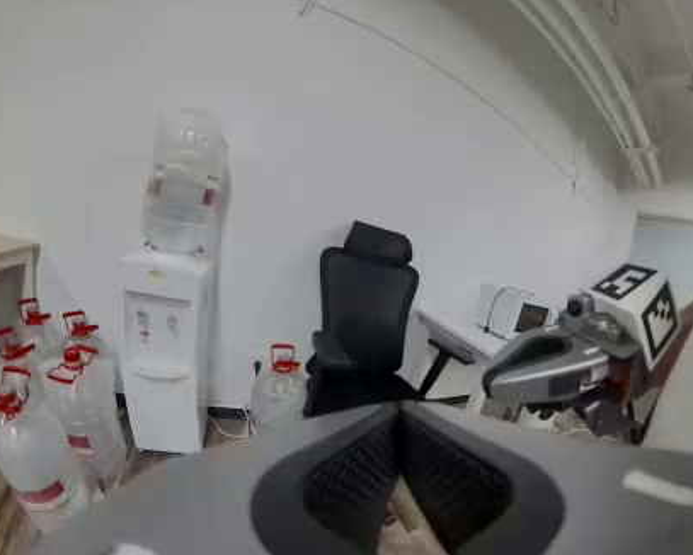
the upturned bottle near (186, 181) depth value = 81.7 cm
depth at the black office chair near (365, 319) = 120.6 cm
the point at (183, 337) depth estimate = 87.0 cm
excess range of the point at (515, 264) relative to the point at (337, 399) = 50.0 cm
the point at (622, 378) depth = 13.5 cm
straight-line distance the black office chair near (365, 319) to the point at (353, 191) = 60.9 cm
